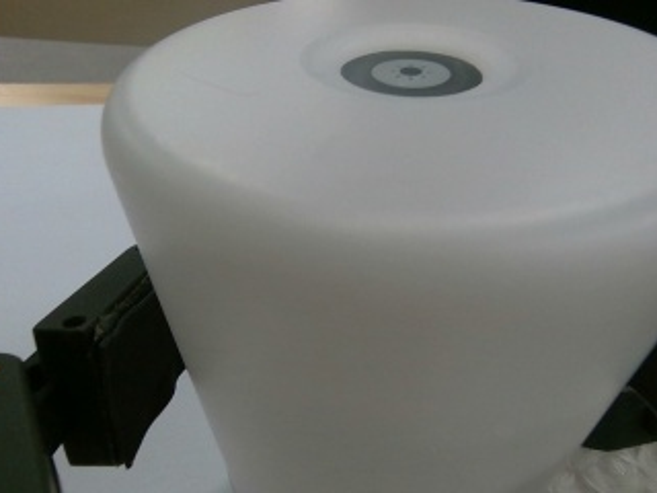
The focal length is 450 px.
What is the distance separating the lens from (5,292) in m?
0.198

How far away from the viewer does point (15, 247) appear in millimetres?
220

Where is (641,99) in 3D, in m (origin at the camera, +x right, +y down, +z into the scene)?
(0.038, -0.018, 0.053)

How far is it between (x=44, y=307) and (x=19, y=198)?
87 millimetres

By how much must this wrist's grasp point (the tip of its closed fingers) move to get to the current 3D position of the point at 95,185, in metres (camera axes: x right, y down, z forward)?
(-0.155, -0.039, 0.164)

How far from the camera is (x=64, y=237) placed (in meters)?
0.234

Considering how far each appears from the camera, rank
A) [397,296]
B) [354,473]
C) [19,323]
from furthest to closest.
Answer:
1. [19,323]
2. [354,473]
3. [397,296]

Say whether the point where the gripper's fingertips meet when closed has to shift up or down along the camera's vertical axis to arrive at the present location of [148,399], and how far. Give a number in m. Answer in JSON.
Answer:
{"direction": "down", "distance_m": 0.025}

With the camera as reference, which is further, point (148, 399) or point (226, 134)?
point (148, 399)

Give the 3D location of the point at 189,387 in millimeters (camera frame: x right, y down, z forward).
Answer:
(-57, 57, 183)

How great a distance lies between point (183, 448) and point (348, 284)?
0.149 m

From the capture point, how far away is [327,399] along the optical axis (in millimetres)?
55

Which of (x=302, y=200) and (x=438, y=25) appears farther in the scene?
(x=438, y=25)

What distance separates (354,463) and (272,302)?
0.101 feet

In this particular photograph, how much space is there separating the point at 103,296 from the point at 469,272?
5.9cm

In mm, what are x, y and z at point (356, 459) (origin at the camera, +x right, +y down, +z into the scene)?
(4, 30, 63)

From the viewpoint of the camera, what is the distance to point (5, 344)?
0.180m

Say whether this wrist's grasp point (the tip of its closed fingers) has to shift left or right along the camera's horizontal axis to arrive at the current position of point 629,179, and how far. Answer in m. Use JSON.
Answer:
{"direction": "right", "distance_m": 0.017}

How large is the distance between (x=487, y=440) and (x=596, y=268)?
0.096 ft

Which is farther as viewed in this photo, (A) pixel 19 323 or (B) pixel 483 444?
(A) pixel 19 323

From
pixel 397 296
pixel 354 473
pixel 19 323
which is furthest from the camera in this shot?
pixel 19 323

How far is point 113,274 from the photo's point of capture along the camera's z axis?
80 mm

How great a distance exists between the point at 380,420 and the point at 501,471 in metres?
0.026

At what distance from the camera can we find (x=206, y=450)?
0.541 feet

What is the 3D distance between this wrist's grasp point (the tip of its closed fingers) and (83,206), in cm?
21.2

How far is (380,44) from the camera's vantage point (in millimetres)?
67

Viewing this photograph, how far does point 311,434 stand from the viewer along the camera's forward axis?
0.202ft
